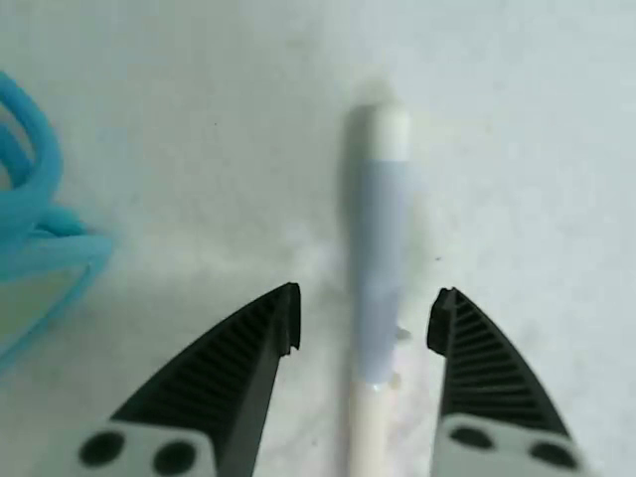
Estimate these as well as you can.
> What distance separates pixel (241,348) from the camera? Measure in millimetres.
Somewhere near 104 millimetres.
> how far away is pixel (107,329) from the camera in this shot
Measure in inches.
That's 7.1 inches.
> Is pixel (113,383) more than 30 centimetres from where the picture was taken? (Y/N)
N.
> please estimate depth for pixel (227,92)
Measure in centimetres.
Roughly 15.7 centimetres from the viewpoint.
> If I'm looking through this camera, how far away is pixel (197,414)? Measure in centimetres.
8.5 centimetres, roughly.
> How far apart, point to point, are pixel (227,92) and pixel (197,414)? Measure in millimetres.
About 111 millimetres.
